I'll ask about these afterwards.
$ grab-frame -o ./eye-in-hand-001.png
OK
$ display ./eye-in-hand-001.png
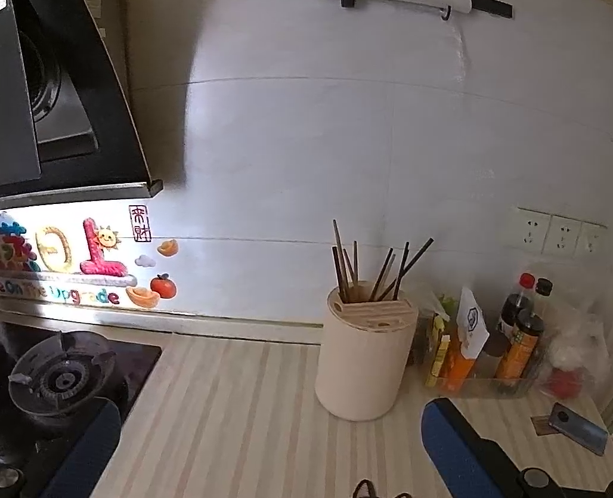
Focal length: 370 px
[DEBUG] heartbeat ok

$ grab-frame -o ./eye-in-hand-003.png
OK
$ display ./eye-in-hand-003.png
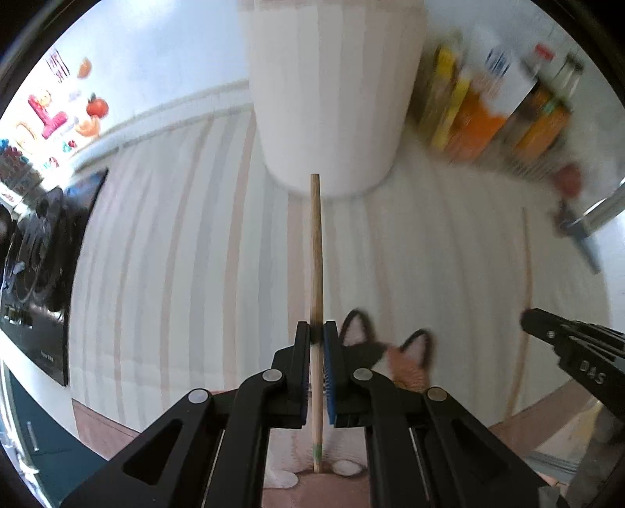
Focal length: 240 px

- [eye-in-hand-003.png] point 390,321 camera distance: 20 cm
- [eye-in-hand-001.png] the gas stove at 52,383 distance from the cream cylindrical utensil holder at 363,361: 55 cm
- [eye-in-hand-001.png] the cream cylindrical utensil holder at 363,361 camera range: 49 cm
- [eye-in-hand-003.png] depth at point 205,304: 22 cm
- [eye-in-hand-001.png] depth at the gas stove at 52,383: 51 cm
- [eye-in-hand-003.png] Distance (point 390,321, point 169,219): 29 cm
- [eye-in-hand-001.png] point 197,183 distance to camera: 60 cm
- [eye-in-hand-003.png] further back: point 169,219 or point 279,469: Point 169,219
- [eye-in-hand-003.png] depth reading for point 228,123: 28 cm
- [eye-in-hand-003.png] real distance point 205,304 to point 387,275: 18 cm
